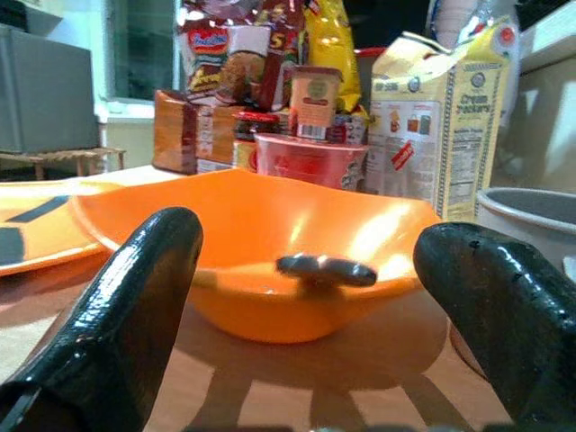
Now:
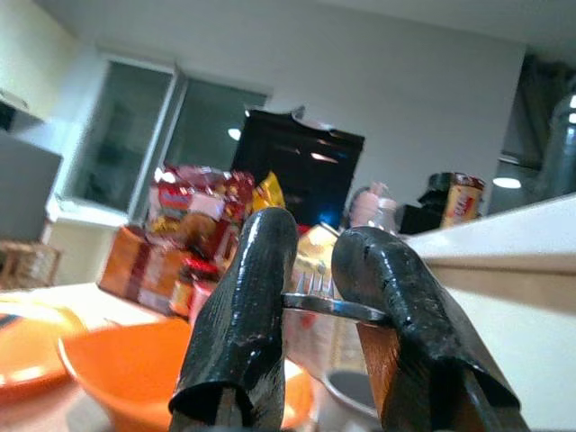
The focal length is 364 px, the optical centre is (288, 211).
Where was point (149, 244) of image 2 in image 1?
[193, 105]
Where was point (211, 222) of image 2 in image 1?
[258, 59]
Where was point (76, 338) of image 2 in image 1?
[99, 196]
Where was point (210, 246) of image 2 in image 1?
[262, 90]
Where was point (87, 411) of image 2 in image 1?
hidden
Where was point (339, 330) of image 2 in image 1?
[447, 162]
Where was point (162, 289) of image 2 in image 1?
[220, 155]
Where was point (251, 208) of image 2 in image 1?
[305, 32]
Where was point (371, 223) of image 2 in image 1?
[473, 19]
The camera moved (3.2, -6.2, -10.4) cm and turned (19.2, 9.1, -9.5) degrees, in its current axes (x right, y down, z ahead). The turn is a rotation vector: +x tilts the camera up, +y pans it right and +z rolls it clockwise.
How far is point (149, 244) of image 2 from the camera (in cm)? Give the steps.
In image 1: (193, 105)
Lens distortion: small
Corrected for the turn = (193, 105) rotated by (-19.2, -9.1, 9.5) degrees = (143, 208)
Parallax in y = 208 − 244 = -36 px
Pixels from centre = 208 − 211 = -3 px
Depth = (focal length × move down − pixels from centre × move ahead) ÷ parallax = (364 × (-6.2) − (-3) × (-10.4)) ÷ (-36) = (-2256.8 − 31.2) ÷ (-36) = -2288 ÷ (-36) = 63.6 cm
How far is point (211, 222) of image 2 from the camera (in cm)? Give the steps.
In image 1: (258, 59)
Lens distortion: small
Corrected for the turn = (258, 59) rotated by (-19.2, -9.1, 9.5) degrees = (218, 180)
Parallax in y = 180 − 222 = -42 px
Pixels from centre = 180 − 211 = -31 px
Depth = (focal length × move down − pixels from centre × move ahead) ÷ parallax = (364 × (-6.2) − (-31) × (-10.4)) ÷ (-42) = (-2256.8 − 322.4) ÷ (-42) = -2579.2 ÷ (-42) = 61.4 cm
